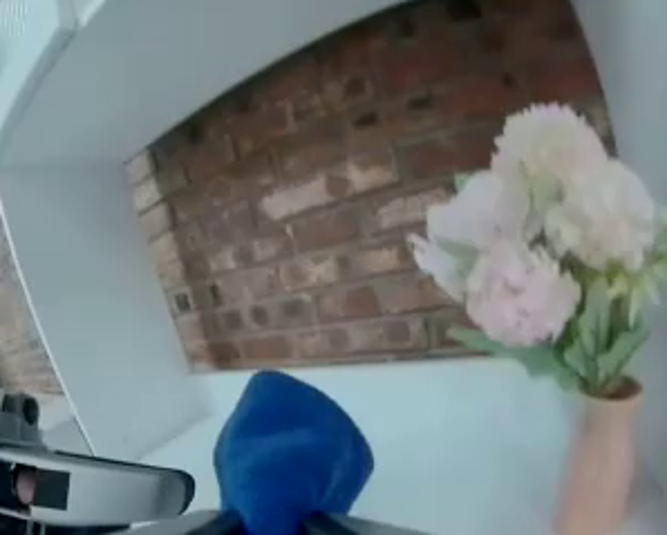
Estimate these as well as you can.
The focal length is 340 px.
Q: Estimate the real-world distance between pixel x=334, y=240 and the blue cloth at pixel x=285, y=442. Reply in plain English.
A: I get 43.8 centimeters.
